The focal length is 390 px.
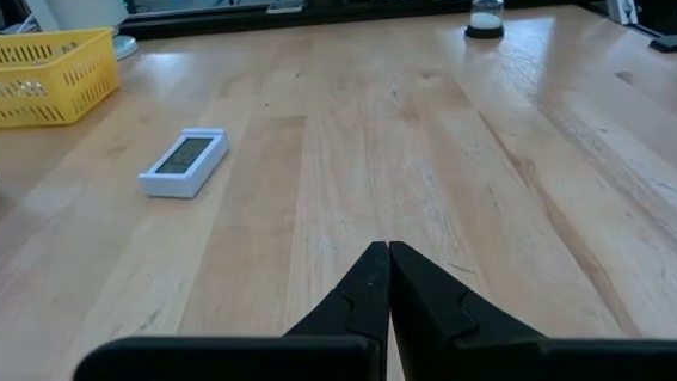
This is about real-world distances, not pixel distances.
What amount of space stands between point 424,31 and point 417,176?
31.4cm

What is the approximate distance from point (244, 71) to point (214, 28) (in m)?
0.178

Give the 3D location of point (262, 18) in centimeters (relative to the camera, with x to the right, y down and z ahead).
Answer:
(-10.8, -24.3, 54.7)

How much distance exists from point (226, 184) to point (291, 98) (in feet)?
0.437

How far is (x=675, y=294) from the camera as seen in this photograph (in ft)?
0.542

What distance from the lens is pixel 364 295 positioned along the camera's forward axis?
0.236ft

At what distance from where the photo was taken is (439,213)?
219 millimetres

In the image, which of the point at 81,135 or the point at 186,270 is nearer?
the point at 186,270

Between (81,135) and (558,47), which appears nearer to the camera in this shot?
(81,135)

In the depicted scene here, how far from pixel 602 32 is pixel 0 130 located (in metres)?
0.635

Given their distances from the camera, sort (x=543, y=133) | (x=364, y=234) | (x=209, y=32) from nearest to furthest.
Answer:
(x=364, y=234), (x=543, y=133), (x=209, y=32)

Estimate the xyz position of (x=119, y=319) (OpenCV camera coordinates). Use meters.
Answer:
(-0.101, 0.060, 0.181)

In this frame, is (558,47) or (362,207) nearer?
(362,207)

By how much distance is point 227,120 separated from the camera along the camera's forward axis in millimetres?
334

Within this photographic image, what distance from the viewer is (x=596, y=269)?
17.9cm

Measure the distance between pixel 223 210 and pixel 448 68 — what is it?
0.270 m

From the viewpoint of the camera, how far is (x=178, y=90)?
0.398m

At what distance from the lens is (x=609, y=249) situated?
0.188 meters

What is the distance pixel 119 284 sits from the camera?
0.198m

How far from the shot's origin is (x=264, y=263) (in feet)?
0.659

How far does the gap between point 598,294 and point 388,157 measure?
0.148 metres

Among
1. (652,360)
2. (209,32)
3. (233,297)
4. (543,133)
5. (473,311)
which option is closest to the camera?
(652,360)

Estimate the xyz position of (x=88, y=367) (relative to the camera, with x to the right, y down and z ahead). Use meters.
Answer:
(-0.023, 0.017, 0.037)
